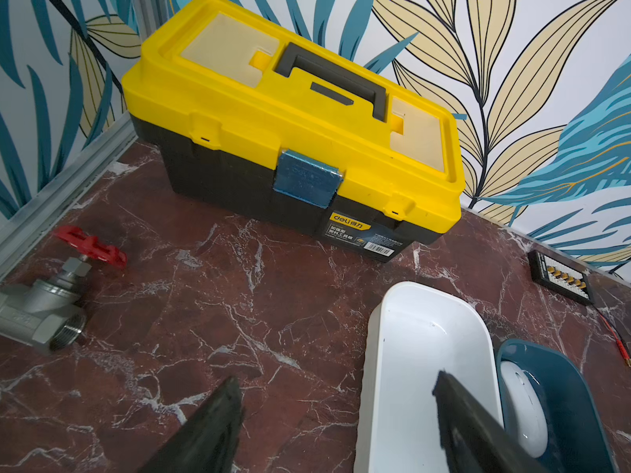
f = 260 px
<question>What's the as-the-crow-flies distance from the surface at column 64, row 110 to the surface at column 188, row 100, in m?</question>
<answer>0.255</answer>
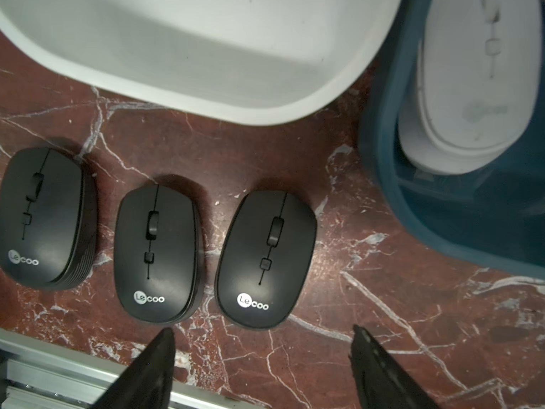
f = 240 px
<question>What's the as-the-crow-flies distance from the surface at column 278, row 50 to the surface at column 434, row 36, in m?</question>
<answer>0.080</answer>
